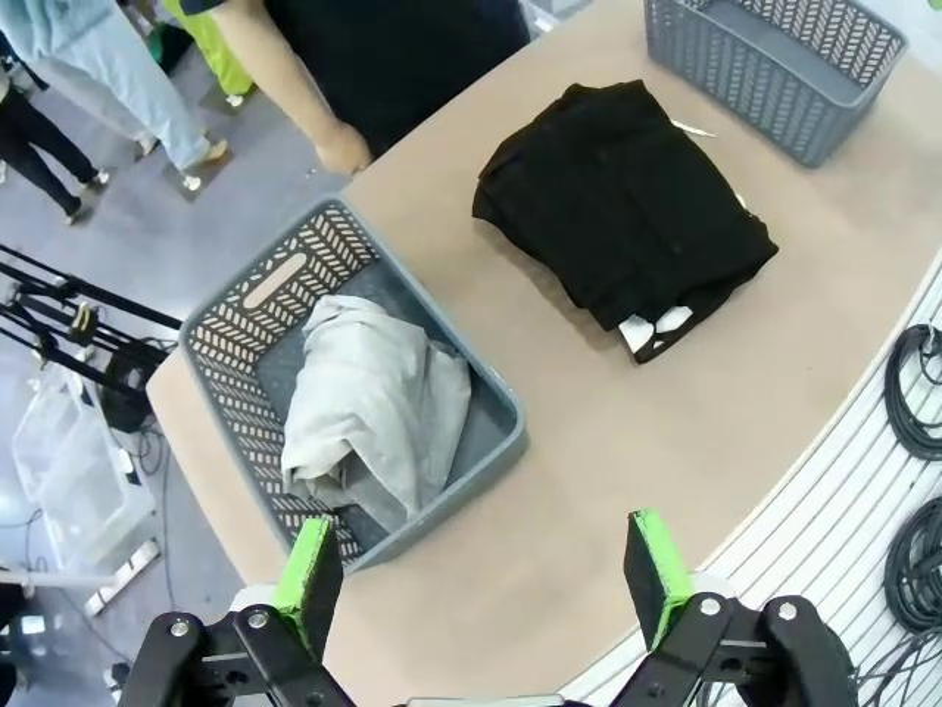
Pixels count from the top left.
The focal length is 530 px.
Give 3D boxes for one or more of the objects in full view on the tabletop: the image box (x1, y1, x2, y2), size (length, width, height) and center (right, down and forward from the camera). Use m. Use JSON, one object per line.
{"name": "folded black garment", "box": [472, 81, 777, 362], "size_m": [0.256, 0.209, 0.106], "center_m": [0.154, -0.138, 0.496]}

